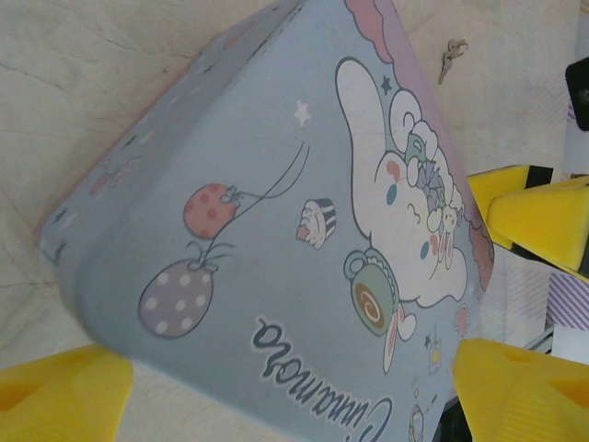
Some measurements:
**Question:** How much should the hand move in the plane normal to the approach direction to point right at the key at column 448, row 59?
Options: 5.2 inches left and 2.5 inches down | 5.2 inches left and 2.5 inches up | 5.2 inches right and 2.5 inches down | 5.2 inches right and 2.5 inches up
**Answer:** 5.2 inches right and 2.5 inches up

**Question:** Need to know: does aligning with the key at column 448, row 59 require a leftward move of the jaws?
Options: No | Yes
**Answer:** No

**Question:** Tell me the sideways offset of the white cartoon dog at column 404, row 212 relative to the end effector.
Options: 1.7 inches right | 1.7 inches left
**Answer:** 1.7 inches right

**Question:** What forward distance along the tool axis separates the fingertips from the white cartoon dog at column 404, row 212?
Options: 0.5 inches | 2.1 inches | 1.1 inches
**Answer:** 2.1 inches

